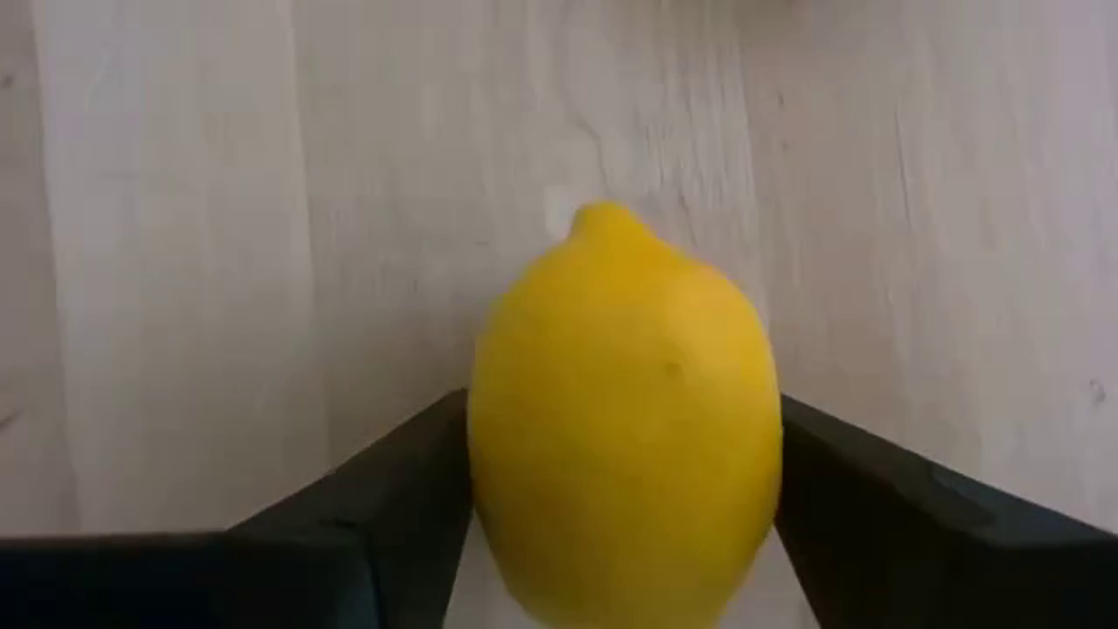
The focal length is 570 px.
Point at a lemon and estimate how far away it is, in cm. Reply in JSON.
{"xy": [624, 420], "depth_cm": 7.4}
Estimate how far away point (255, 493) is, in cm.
10.8
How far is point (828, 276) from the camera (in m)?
0.13
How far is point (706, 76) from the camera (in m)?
0.12
